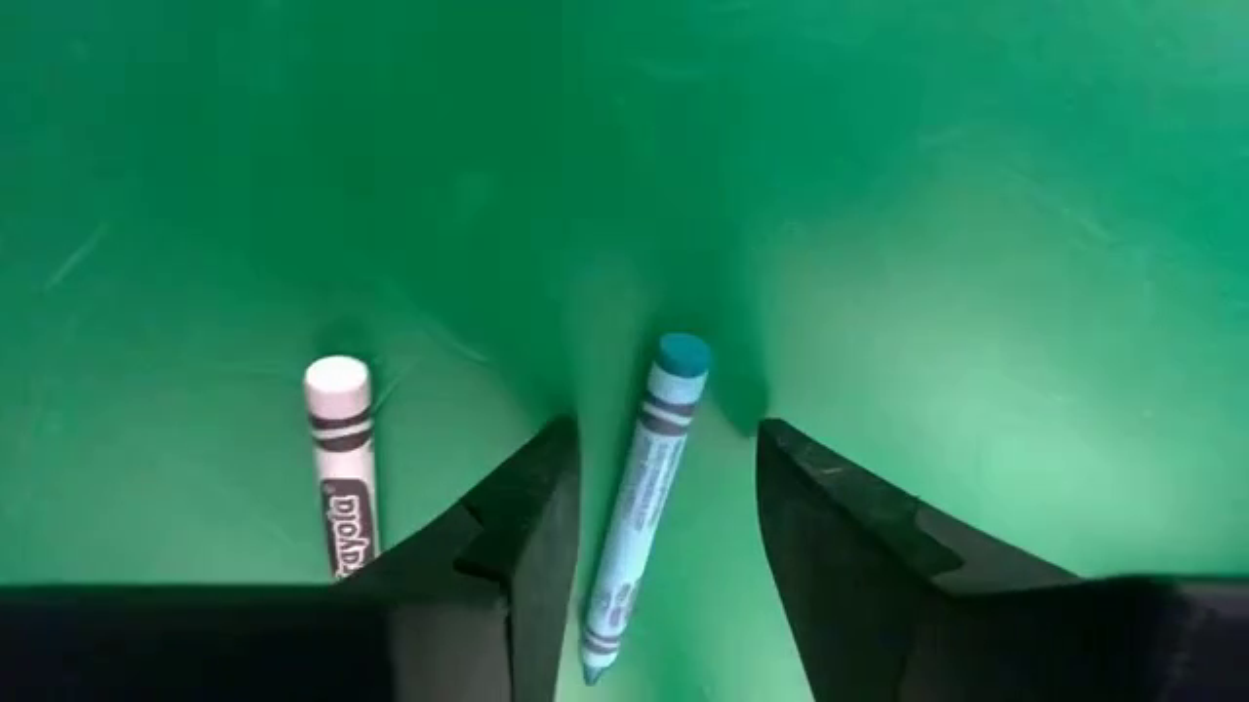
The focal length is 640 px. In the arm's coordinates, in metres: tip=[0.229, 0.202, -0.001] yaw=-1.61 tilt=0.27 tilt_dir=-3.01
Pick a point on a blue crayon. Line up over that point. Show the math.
Blue crayon: at (644, 478)
Spot straight below the gripper: (682, 453)
Offset right in the image ≈ -0.006 m
Offset up in the image ≈ 0.001 m
Image right, in the arm's axes = (cos(yaw), sin(yaw)) = (cos(-1.61), sin(-1.61)) = (-0.039, -0.999)
Image up, in the arm's axes = (-sin(yaw), cos(yaw)) = (0.999, -0.039)
Move = offset right × image right + offset up × image up = -0.006 × (-0.039, -0.999) + 0.001 × (0.999, -0.039) = (0.001, 0.006) m
Goal = tip + move = (0.229, 0.202) + (0.001, 0.006) = (0.230, 0.208) m
Length of the move = √(0.001² + 0.006²) = 0.006 m
Lined up before moving (within 0.02 m)? 0.006 < 0.02, so yes
